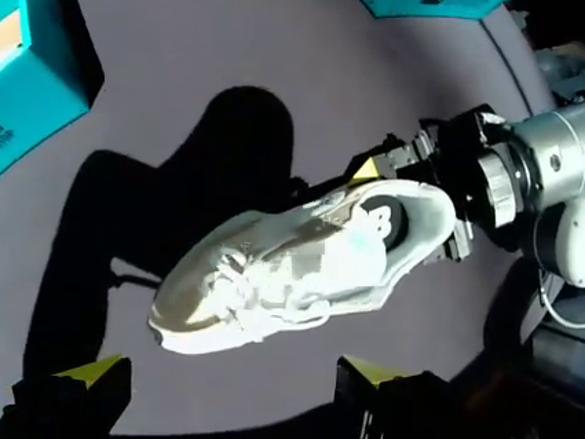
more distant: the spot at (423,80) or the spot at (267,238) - The spot at (423,80)
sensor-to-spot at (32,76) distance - 146 mm
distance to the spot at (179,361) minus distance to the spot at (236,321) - 59 mm
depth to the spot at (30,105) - 174 mm
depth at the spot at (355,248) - 210 mm
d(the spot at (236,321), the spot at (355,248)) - 106 mm
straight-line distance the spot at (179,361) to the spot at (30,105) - 310 mm
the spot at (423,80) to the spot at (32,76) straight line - 468 mm
